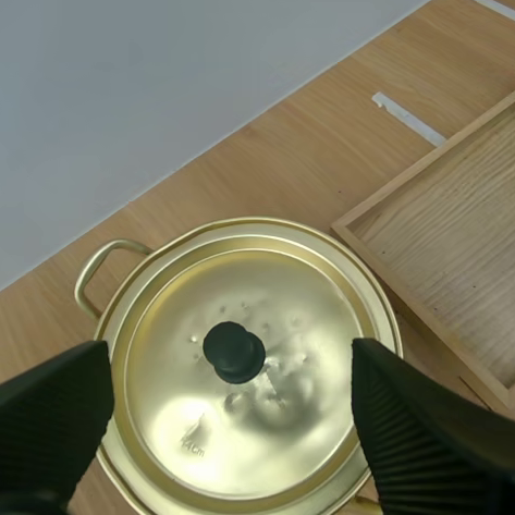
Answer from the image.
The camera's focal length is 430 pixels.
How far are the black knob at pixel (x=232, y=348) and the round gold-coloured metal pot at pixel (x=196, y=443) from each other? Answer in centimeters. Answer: Straight line: 5.5 centimeters.
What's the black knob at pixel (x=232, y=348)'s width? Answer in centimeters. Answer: 2.4 centimeters
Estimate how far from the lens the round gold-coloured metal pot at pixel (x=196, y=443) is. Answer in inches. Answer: The round gold-coloured metal pot at pixel (x=196, y=443) sits about 8.3 inches away.
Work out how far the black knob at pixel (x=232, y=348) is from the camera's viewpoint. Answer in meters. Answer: Approximately 0.200 meters.
